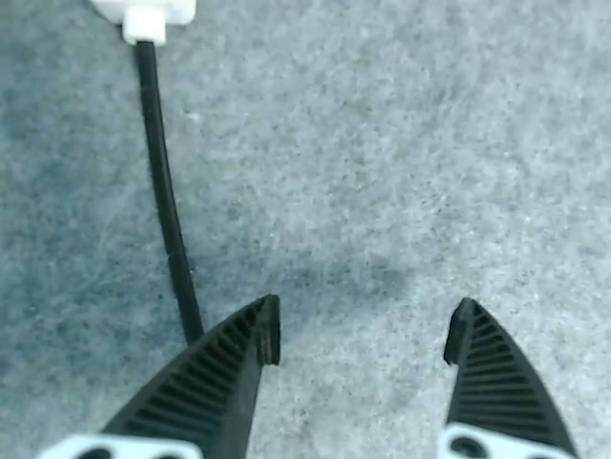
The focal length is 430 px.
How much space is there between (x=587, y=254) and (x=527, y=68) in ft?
0.213

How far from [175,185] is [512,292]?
115mm

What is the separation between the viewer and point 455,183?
0.463 feet

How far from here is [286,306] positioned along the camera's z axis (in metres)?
0.139

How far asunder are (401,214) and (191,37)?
0.286ft

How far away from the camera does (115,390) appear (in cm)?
13.6

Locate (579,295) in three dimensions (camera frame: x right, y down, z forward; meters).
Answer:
(0.087, 0.022, 0.144)

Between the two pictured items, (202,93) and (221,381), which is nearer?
(221,381)

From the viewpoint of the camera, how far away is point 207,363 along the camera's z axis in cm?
9.5

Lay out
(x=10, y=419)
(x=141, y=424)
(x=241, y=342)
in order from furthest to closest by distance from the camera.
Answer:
(x=10, y=419), (x=241, y=342), (x=141, y=424)

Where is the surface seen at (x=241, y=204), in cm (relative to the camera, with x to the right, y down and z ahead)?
(-2.5, -0.8, 13.7)

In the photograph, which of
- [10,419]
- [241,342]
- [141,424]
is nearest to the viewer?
[141,424]

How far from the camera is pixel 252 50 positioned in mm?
137

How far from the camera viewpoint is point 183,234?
0.137 m

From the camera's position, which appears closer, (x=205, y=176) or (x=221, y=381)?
(x=221, y=381)

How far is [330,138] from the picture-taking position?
13.9 cm

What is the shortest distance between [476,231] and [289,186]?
6.3 cm

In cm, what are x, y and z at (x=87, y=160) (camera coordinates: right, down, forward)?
(-7.2, -2.2, 13.4)

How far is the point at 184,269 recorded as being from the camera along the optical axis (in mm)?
135

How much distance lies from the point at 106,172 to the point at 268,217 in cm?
5.2

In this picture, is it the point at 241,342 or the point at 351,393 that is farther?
the point at 351,393

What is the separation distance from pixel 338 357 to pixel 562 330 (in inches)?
2.97

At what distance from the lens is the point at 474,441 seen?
0.073 metres
